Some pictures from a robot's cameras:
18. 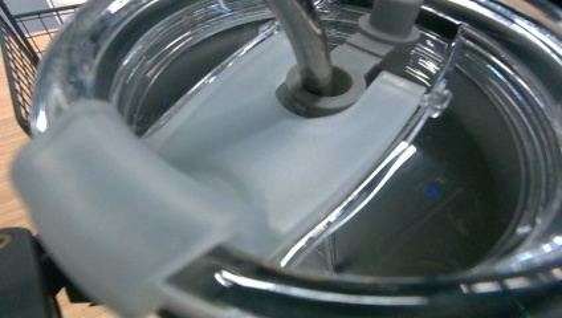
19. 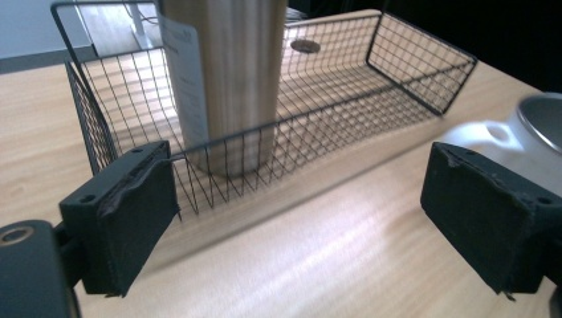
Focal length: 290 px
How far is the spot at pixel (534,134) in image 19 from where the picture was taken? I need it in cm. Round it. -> 18 cm
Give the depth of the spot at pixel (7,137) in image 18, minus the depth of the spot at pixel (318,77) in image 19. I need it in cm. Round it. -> -16 cm
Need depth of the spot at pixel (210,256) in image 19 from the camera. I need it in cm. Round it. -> 22 cm
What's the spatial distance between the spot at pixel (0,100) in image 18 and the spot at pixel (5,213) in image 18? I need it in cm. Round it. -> 14 cm
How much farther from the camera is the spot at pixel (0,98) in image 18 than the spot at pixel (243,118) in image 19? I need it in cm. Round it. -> 6 cm
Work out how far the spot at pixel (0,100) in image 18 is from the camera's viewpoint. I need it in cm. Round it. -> 27 cm
